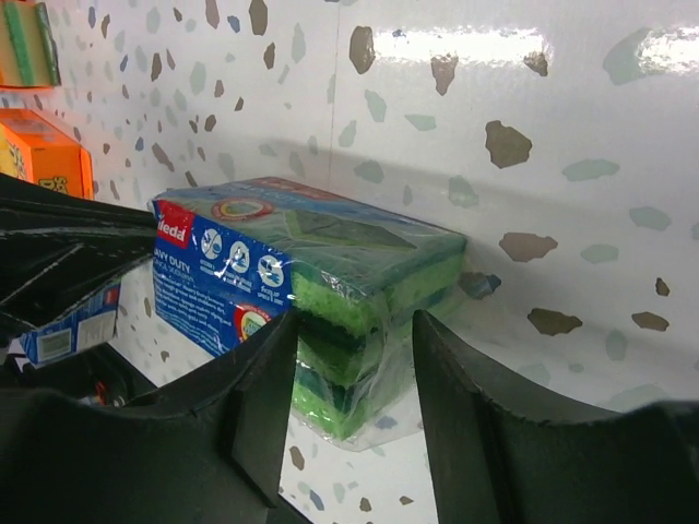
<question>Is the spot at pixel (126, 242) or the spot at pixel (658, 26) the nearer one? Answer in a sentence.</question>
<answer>The spot at pixel (658, 26) is nearer the lens.</answer>
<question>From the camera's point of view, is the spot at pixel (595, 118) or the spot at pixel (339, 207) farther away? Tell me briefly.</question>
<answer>the spot at pixel (339, 207)</answer>
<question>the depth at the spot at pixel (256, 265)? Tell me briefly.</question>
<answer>Somewhere near 15.2 cm.</answer>
